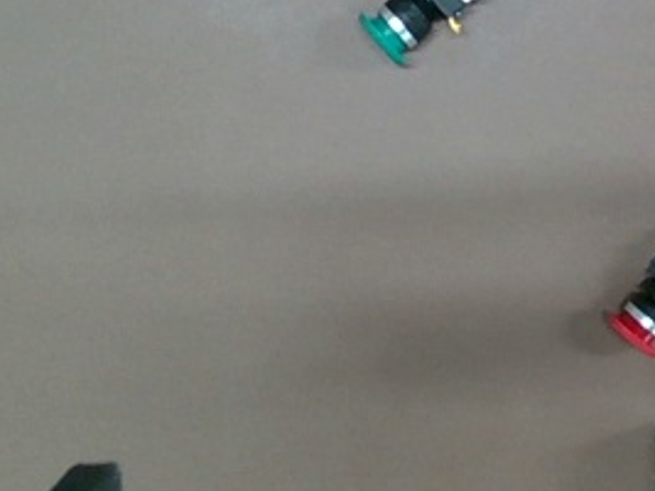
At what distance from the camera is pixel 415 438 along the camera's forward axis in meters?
0.605

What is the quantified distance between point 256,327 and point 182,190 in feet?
0.312

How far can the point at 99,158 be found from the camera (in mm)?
592

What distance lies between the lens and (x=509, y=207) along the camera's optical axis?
1.849 ft

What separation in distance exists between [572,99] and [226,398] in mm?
281

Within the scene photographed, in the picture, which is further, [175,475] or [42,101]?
[175,475]

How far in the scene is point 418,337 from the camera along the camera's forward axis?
0.590 meters

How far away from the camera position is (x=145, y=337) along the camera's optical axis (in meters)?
0.614

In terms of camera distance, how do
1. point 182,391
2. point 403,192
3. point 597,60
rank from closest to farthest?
point 597,60 → point 403,192 → point 182,391

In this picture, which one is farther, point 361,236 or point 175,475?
point 175,475

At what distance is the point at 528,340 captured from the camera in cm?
58.0

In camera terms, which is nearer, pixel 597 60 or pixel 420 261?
pixel 597 60

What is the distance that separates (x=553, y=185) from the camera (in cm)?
55.6

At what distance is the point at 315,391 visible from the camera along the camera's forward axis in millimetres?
607

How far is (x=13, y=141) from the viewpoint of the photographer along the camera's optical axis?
0.597m

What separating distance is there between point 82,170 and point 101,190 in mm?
16

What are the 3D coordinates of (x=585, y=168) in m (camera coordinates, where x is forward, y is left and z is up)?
(0.551, -0.154, 0.046)

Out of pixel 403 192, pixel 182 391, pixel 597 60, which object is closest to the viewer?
pixel 597 60

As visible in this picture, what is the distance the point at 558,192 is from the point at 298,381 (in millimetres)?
198

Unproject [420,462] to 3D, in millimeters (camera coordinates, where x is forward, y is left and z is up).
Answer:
(609, -60, -135)

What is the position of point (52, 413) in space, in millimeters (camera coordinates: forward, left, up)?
(634, 167, -102)

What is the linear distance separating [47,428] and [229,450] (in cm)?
11.4

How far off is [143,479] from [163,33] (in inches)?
11.00
